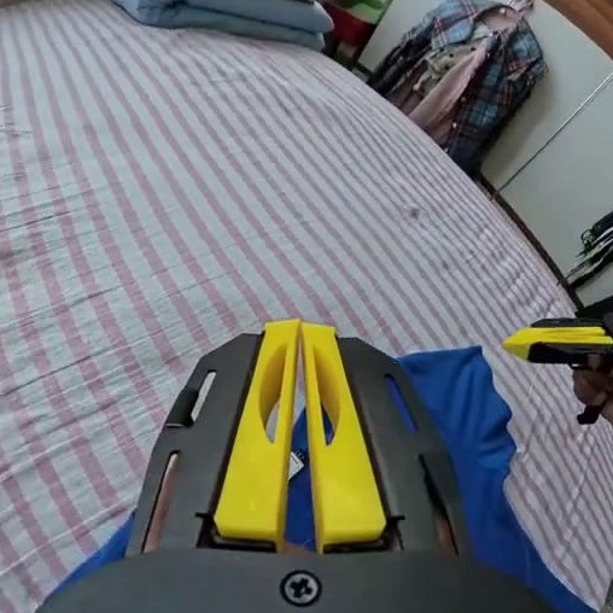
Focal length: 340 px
the point at [558, 107] depth from viewpoint:
111 centimetres
nearer the camera, the point at [549, 506] or the point at [326, 582]:
The point at [326, 582]
the point at [325, 234] depth from viewpoint:
55 centimetres
the point at [430, 247] range from camera:
67 centimetres
the point at [562, 194] depth value:
127 centimetres
